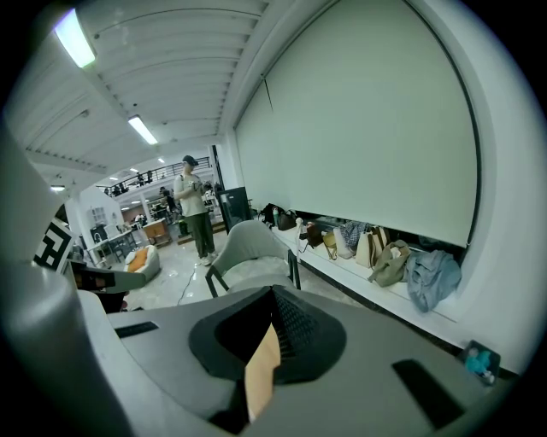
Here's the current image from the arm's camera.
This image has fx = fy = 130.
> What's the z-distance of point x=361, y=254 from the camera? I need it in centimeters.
That's 77.0 centimeters.
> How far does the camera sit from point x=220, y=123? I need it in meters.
The depth is 2.649 meters.
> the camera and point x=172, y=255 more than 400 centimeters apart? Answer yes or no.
No
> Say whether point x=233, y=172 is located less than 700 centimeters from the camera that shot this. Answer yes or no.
Yes
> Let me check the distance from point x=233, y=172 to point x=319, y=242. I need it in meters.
They're about 2.724 meters apart.
